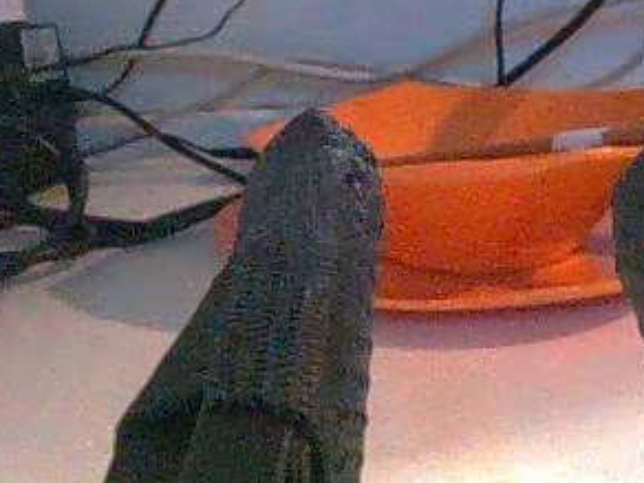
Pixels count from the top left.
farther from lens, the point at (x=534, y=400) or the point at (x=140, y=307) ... point at (x=140, y=307)
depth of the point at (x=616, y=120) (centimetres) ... 43
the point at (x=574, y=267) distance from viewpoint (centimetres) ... 37
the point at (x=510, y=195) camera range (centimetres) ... 33
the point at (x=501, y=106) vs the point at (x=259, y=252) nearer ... point at (x=259, y=252)
